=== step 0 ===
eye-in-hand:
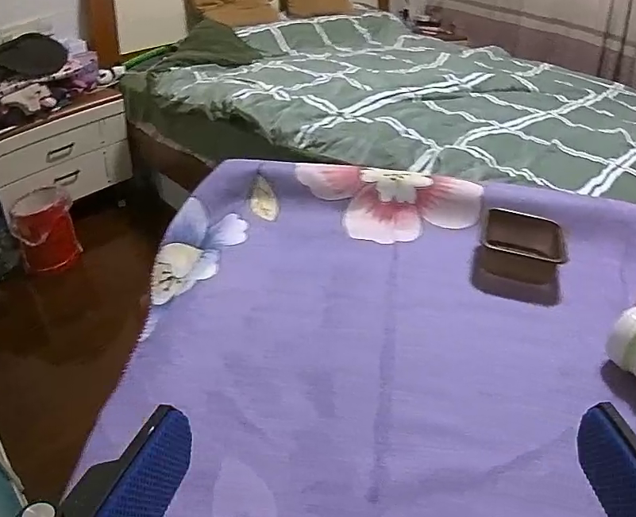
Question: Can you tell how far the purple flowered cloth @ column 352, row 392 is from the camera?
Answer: It's roughly 10.4 inches from the lens.

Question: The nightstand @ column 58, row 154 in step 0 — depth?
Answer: Roughly 65.0 inches from the viewpoint.

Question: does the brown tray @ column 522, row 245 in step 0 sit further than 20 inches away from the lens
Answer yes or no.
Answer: No

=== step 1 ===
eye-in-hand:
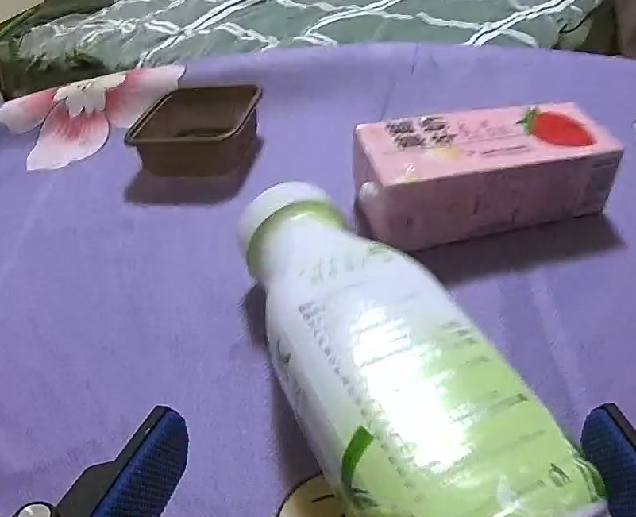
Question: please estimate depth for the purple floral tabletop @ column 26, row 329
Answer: I'd say 7.6 inches.

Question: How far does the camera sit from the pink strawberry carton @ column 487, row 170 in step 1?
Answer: About 7.3 inches.

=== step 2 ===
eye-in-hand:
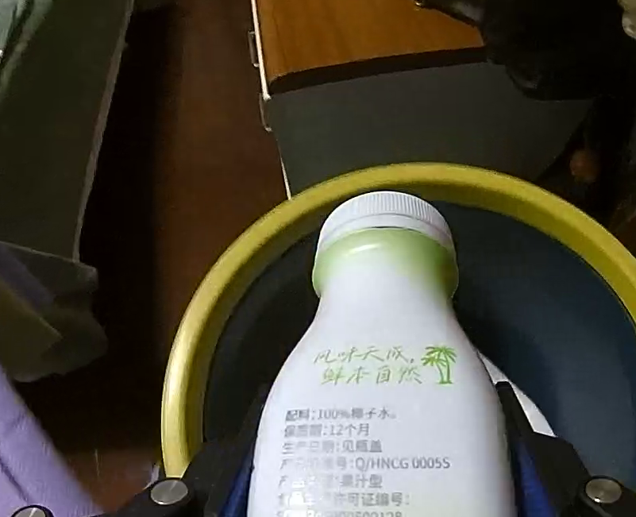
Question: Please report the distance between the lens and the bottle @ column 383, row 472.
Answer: It's 3.0 inches away.

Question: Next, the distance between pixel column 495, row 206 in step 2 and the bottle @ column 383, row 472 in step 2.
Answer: roughly 7.4 inches

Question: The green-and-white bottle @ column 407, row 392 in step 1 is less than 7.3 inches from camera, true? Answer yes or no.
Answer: Yes

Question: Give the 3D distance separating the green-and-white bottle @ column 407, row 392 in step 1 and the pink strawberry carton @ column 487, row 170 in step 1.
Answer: roughly 4.7 inches

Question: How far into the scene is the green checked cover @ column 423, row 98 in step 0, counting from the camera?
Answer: Close to 53.0 inches.

